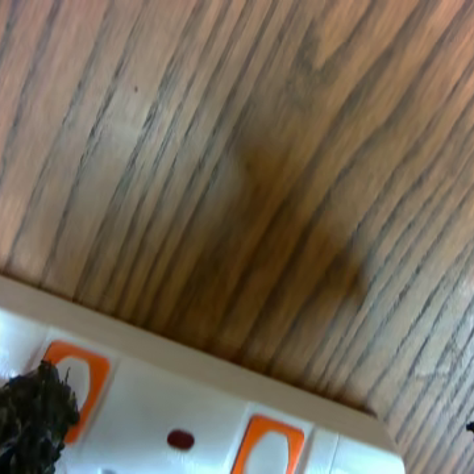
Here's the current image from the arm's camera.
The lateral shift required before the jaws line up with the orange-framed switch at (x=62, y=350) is 5 cm to the left.
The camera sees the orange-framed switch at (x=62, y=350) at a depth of 11 cm.
